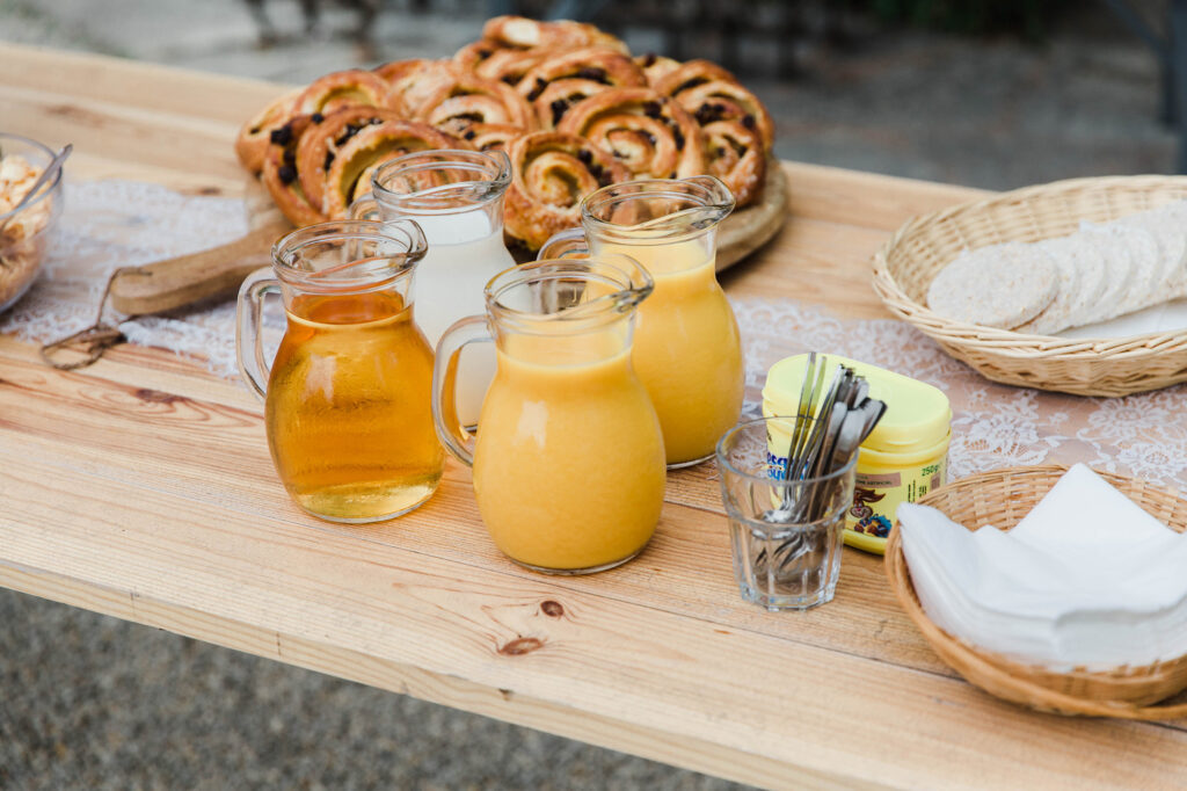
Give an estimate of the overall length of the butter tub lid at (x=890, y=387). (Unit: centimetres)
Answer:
9.8 centimetres
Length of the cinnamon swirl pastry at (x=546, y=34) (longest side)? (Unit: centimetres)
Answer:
11.8 centimetres
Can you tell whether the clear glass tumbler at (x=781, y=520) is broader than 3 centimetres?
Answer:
Yes
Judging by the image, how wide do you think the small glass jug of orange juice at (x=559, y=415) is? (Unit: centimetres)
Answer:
10.9 centimetres
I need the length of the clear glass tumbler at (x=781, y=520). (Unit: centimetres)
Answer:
9.7 centimetres
